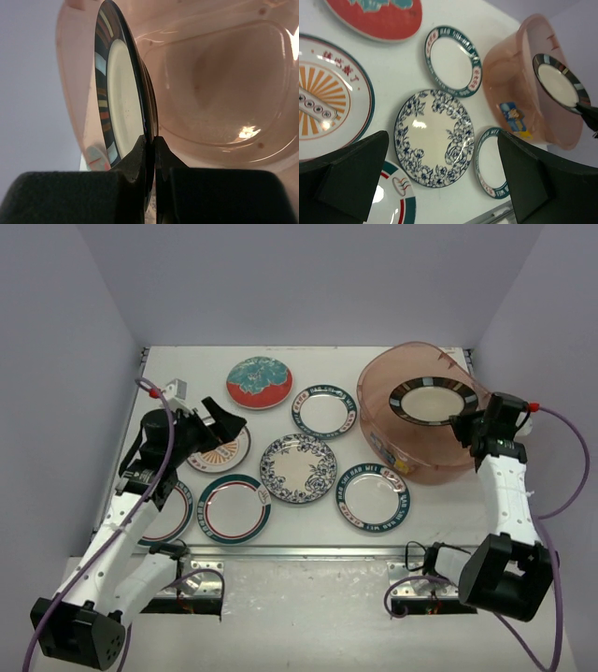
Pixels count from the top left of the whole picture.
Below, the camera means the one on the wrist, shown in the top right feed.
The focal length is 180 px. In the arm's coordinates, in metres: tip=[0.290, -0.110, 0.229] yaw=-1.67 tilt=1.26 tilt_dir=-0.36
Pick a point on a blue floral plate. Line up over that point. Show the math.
Blue floral plate: at (434, 135)
Where the gripper would land: (365, 152)
Offset right in the picture ≈ 0.145 m
Offset up in the picture ≈ 0.044 m
Picture right, in the arm's axes = (cos(yaw), sin(yaw)) = (cos(-1.67), sin(-1.67)) = (-0.099, -0.995)
Picture up, in the arm's axes = (-sin(yaw), cos(yaw)) = (0.995, -0.099)
Move = offset right × picture right + offset up × picture up = 0.145 × (-0.099, -0.995) + 0.044 × (0.995, -0.099) = (0.029, -0.149) m
Goal = tip + move = (0.290, -0.110) + (0.029, -0.149) = (0.319, -0.259) m
Distance to move = √(0.029² + (-0.149)²) = 0.152 m
Lined up before the move (within 0.02 m)? 0.152 ≥ 0.02, so no
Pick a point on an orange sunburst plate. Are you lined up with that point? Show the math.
Orange sunburst plate: at (327, 98)
Where the gripper would land: (365, 152)
Offset right in the picture ≈ -0.072 m
Offset up in the picture ≈ 0.083 m
Picture right, in the arm's axes = (cos(yaw), sin(yaw)) = (cos(-1.67), sin(-1.67)) = (-0.099, -0.995)
Picture up, in the arm's axes = (-sin(yaw), cos(yaw)) = (0.995, -0.099)
Move = offset right × picture right + offset up × picture up = -0.072 × (-0.099, -0.995) + 0.083 × (0.995, -0.099) = (0.090, 0.063) m
Goal = tip + move = (0.290, -0.110) + (0.090, 0.063) = (0.380, -0.047) m
Distance to move = √(0.090² + 0.063²) = 0.110 m
Lined up (within 0.02 m)? 0.110 ≥ 0.02, so no
